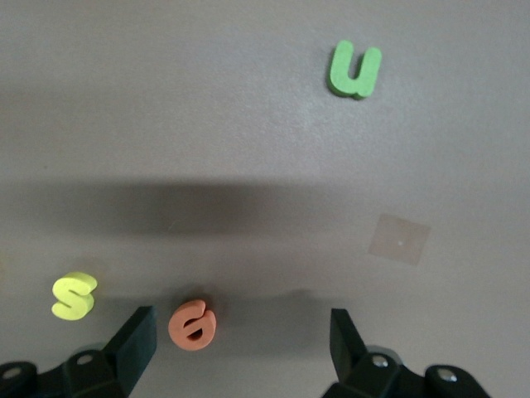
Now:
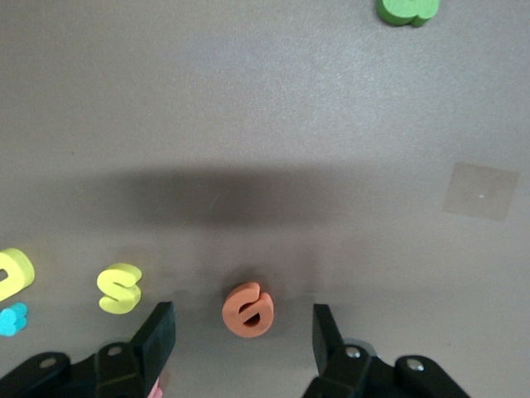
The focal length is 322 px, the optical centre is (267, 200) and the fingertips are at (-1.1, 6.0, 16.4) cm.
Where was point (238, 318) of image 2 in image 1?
[182, 332]
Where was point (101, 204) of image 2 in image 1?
[66, 215]
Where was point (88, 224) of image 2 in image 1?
[51, 233]
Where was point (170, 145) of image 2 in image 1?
[138, 171]
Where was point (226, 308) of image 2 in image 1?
[172, 321]
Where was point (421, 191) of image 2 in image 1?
[352, 234]
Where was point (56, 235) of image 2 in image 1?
[18, 241]
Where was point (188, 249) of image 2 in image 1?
[143, 265]
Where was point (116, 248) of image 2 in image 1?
[75, 257]
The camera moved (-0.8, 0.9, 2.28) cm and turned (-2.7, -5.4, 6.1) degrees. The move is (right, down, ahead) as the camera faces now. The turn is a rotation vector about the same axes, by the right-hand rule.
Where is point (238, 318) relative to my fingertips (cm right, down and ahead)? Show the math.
In image 1: (182, 332)
Lens distortion: small
Corrected for the turn = (182, 332) rotated by (2.7, 5.4, -6.1) degrees = (228, 319)
Parallax in x = 228 - 238 = -10 px
Pixels from centre = 228 - 267 = -39 px
Depth = (focal length * move right - pixels from centre * move ahead) / parallax = (322 * (-0.8) - (-39) * 2.28) / (-10) = (-257.6 - (-88.92)) / (-10) = -168.68 / (-10) = 16.9 cm
Right of the camera = (x - centre x) * depth / focal length = (238 - 267) * 16.9 / 322 = -1.5 cm
Down from the camera = (y - centre y) * depth / focal length = (318 - 200) * 16.9 / 322 = 6.2 cm
Offset = (right, down, depth) - fingertips = (-1.5, 6.2, 16.9) - (-1.1, 6.0, 16.4) = (-0.4, 0.2, 0.5) cm
Is that point where the fingertips would close? yes
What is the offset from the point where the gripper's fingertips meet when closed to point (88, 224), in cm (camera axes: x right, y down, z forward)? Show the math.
In image 1: (51, 233)
Lens distortion: small
Corrected for the turn = (51, 233) rotated by (2.7, 5.4, -6.1) degrees = (97, 236)
Parallax in y = 236 - 224 = 12 px
Pixels from centre = 236 - 200 = 36 px
Depth = (focal length * move down - pixels from centre * move ahead) / parallax = (322 * 0.9 - 36 * 2.28) / 12 = (289.8 - 82.08) / 12 = 207.72 / 12 = 17.3 cm
Right of the camera = (x - centre x) * depth / focal length = (88 - 267) * 17.3 / 322 = -9.6 cm
Down from the camera = (y - centre y) * depth / focal length = (224 - 200) * 17.3 / 322 = 1.3 cm
Offset = (right, down, depth) - fingertips = (-9.6, 1.3, 17.3) - (-1.1, 6.0, 16.4) = (-8.5, -4.7, 0.9) cm
Is that point where the fingertips would close? no
